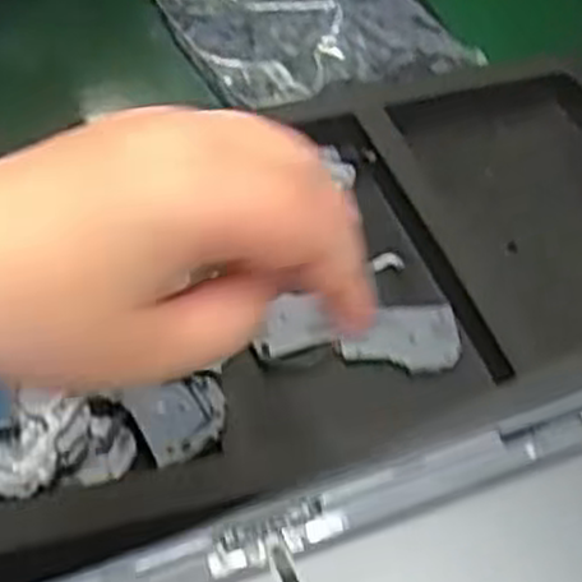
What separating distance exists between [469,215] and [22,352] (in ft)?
0.957

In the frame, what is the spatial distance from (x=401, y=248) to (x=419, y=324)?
49mm

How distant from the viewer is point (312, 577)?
239mm

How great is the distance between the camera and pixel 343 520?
0.812 ft

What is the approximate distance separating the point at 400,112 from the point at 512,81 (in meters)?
0.060

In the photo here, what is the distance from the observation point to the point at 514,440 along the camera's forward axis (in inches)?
10.25

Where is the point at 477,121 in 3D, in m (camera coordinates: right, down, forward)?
(0.095, -0.087, 0.509)

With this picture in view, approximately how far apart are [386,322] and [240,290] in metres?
0.180

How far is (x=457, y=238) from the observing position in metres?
0.465

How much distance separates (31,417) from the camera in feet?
1.209

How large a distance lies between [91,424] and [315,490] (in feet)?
0.512

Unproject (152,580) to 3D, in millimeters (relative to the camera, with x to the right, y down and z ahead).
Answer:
(-34, 70, 237)

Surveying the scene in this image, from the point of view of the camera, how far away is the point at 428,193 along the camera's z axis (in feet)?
1.574

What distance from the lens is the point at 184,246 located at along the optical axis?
0.722 feet

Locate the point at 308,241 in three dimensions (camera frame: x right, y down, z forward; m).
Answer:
(0.004, -0.012, 0.234)

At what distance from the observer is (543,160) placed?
0.492 metres

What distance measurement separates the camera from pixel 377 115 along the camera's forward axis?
499mm
